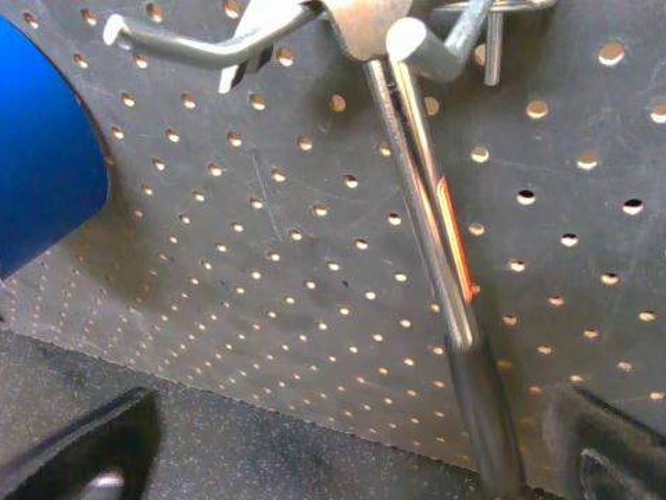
<question>Compared with the spot at (415, 407), is the spot at (17, 453) closer to the camera?</question>
<answer>No</answer>
<question>Which is at a greater distance from the camera, the spot at (197, 220) or the spot at (504, 150)?</question>
<answer>The spot at (197, 220), by depth.</answer>
<question>For this image, determine the depth of the spot at (43, 82).</question>
<answer>The spot at (43, 82) sits about 167 mm away.</answer>
<question>How far is the spot at (99, 439) from where the picture was taken?</question>
<answer>78 mm, roughly.</answer>
<question>Between the spot at (99, 439) and the spot at (43, 82), what's the distance?</question>
<answer>142 mm or so.</answer>
<question>Range to the spot at (126, 453)?</question>
<answer>Around 87 mm.</answer>
<question>Estimate the distance that separates the spot at (17, 453) and the spot at (415, 407).</question>
<answer>Estimated: 282 mm.</answer>
